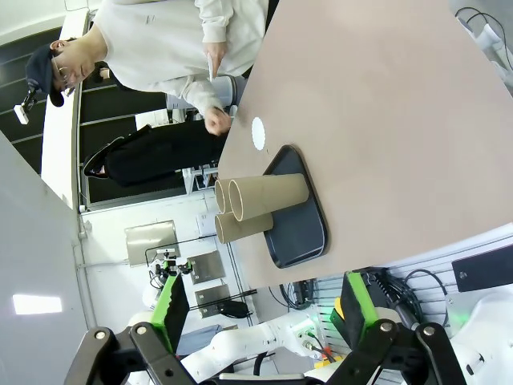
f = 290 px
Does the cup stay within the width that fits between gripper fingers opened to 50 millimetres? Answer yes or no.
No

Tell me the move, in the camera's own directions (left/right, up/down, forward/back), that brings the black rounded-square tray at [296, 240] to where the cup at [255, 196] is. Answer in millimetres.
101 left, 108 up, 153 back

